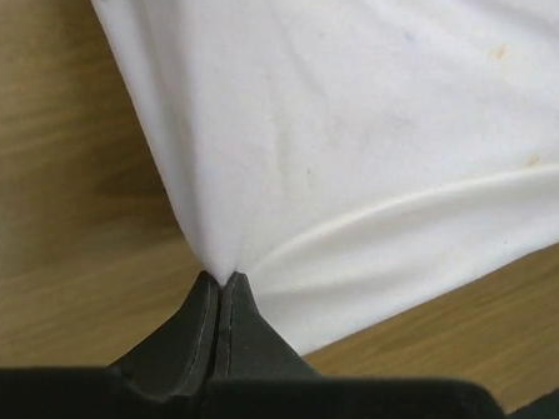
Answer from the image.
How distant is the spot at <216, 33> from the spot at <553, 359>, in inches? Answer in a sentence.
The estimated distance from the spot at <216, 33> to the spot at <553, 359> is 13.5 inches.
How distant is the cream t-shirt seen at <367, 103> from the spot at <499, 214>, in inches? Answer in a sentence.
The estimated distance from the cream t-shirt seen at <367, 103> to the spot at <499, 214> is 3.4 inches.
How distant is the spot at <26, 350> from the spot at <547, 325>, in inches? Answer in a sentence.
The estimated distance from the spot at <26, 350> to the spot at <547, 325> is 13.0 inches.
